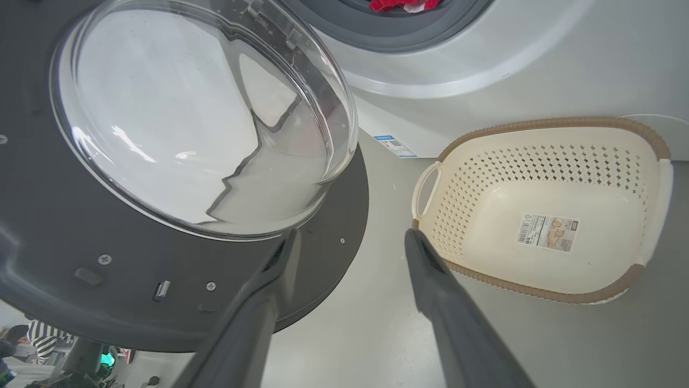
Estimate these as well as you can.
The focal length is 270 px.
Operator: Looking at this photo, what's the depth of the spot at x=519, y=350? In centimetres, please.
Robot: 37.3 centimetres
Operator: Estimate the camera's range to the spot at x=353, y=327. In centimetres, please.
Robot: 61.3 centimetres
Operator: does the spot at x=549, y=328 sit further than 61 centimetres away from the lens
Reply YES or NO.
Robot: NO
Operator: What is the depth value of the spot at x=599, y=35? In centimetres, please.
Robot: 22.0 centimetres
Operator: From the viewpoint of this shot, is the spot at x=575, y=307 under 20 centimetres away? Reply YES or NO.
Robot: NO
